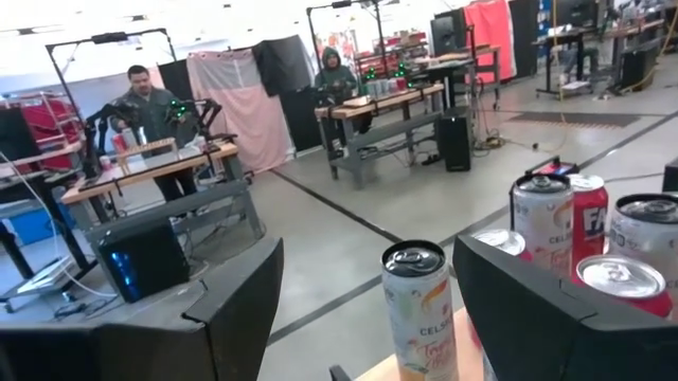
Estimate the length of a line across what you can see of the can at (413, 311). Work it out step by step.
Real span ≈ 5.3 cm
Edges: (389, 314), (452, 308)
Apparent span = √((452 − 389)² + (314 − 308)²) = 63 px
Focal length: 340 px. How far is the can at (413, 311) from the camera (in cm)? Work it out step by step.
Depth = focal length × real span ÷ apparent span = 340 × 5.3 ÷ 63 = 28.6 cm
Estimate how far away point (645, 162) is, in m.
2.81
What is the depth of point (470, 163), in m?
3.50
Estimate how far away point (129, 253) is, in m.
2.47
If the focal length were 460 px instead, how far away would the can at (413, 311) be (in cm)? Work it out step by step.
Depth = focal length × real span ÷ apparent span = 460 × 5.3 ÷ 63 = 38.7 cm
